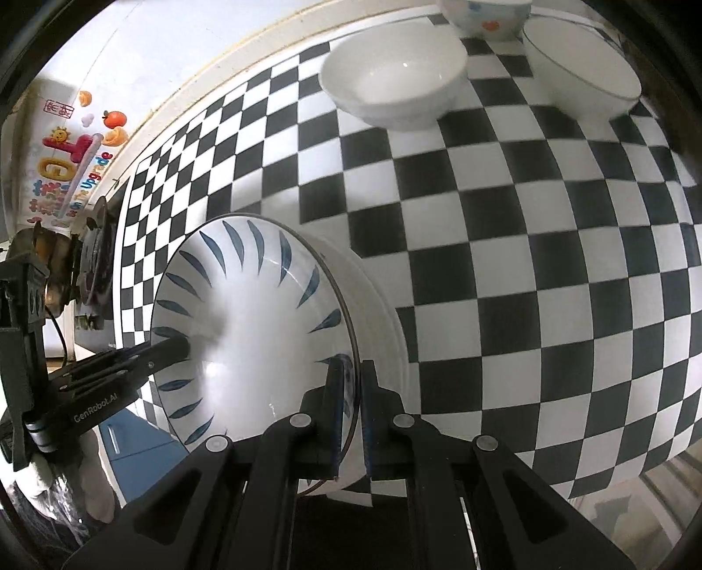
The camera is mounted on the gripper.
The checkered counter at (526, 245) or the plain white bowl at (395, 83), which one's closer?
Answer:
The checkered counter.
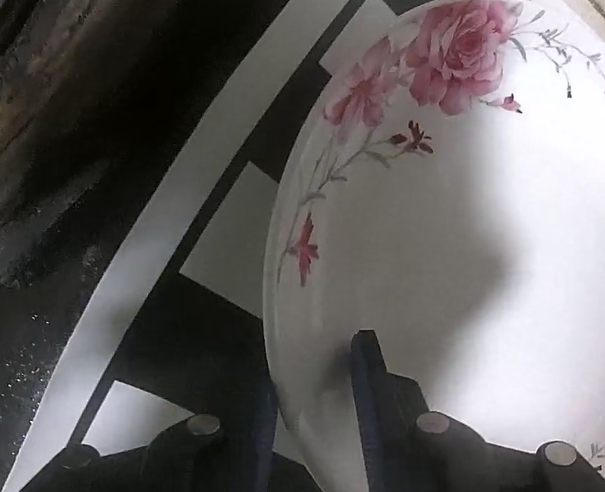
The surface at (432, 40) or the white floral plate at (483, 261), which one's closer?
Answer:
The surface at (432, 40).
